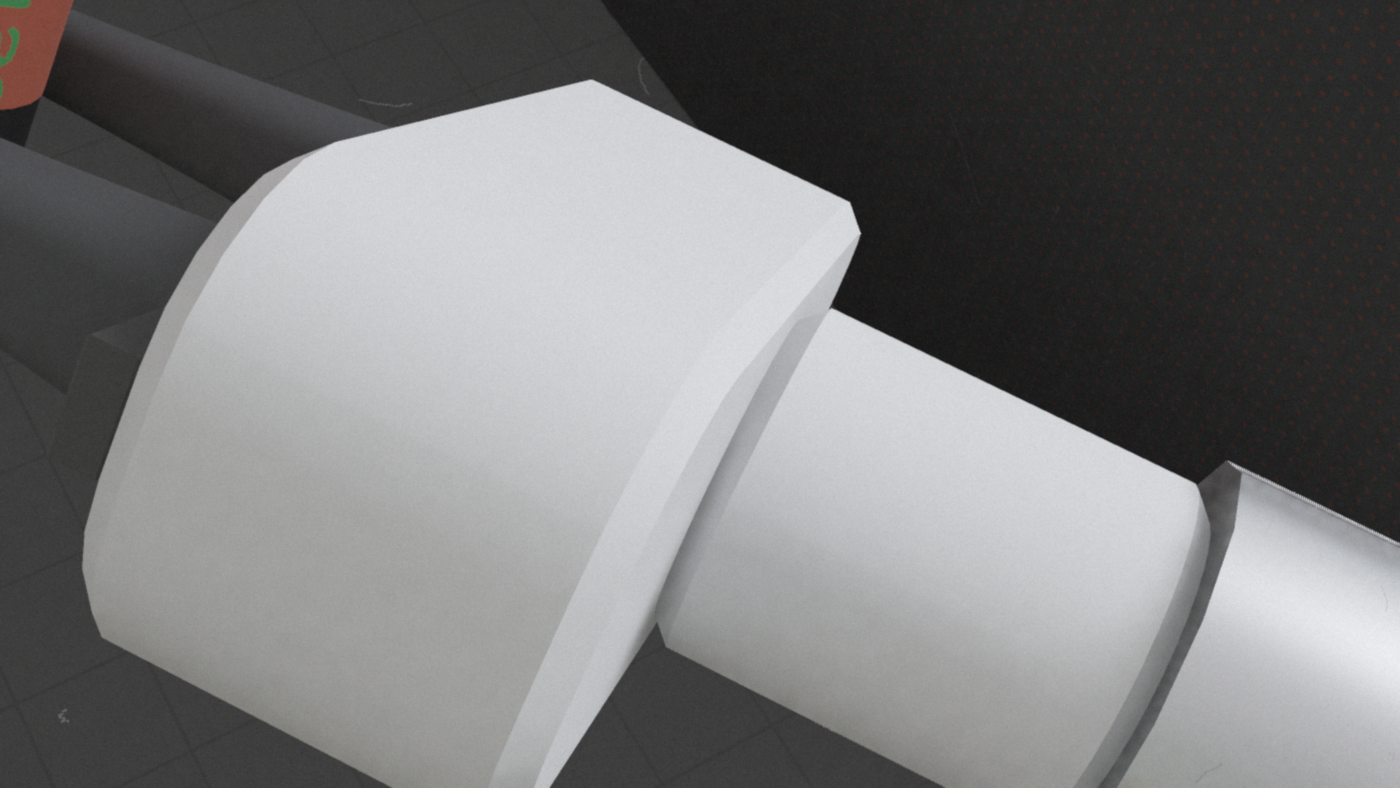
### depth of the point at 1277,627
Answer in inches. A rough figure will do.
8

### In this picture, how far from the camera is the point at 1039,263 in inches? A rough figure will do.
37

### Need depth of the point at 1102,552 from the camera. Answer in inches. A rough figure will do.
8

